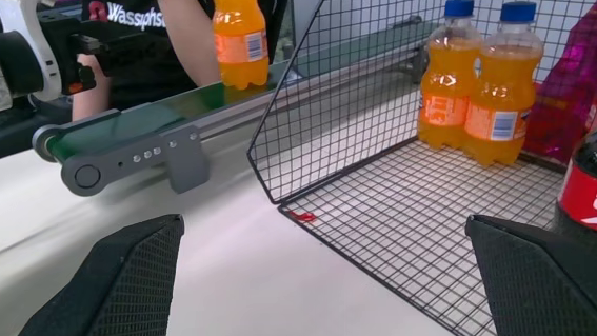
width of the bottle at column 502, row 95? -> 5cm
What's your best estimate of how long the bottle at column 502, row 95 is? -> 16cm
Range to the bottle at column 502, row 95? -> 40cm
